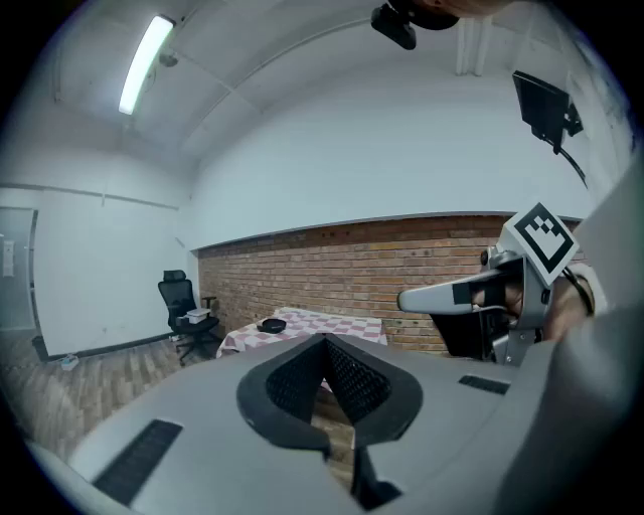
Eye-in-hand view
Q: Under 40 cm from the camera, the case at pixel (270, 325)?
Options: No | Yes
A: No
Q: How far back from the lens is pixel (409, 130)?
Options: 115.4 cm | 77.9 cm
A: 77.9 cm
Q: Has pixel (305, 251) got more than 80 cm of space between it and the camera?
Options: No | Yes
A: Yes
